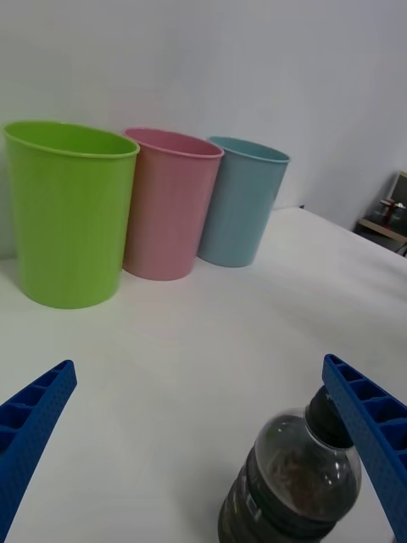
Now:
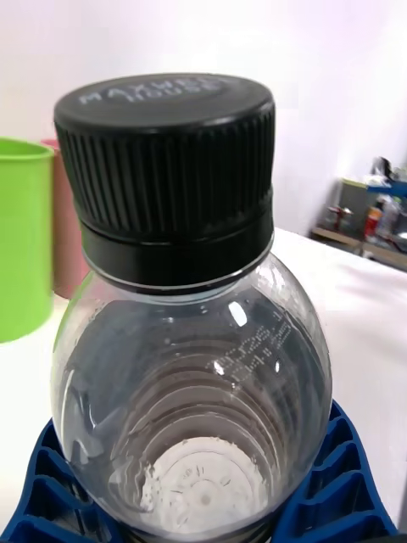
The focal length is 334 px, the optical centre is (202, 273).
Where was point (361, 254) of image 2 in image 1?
[405, 252]
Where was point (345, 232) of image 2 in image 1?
[393, 227]
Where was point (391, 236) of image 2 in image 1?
out of view
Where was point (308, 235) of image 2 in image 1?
[353, 227]
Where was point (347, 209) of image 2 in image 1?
[400, 204]
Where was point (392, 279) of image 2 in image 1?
out of view
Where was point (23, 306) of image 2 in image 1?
[102, 281]
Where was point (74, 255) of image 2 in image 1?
[143, 239]
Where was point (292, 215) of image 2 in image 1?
[341, 206]
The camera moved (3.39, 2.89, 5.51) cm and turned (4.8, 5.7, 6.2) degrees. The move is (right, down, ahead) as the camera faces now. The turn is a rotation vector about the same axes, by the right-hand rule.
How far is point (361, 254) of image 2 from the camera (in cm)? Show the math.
In image 1: (405, 252)
Lens distortion: small
Without the rotation = (405, 252) rotated by (-4.8, -5.7, -6.2) degrees = (360, 262)
Shift in y = 262 - 254 = 8 px, too small to triangulate
Estimated depth ≈ 156.3 cm
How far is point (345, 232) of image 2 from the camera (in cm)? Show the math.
In image 1: (393, 227)
Lens distortion: small
Without the rotation = (393, 227) rotated by (-4.8, -5.7, -6.2) degrees = (345, 239)
Shift in y = 239 - 232 = 7 px, too small to triangulate
Estimated depth ≈ 165.7 cm
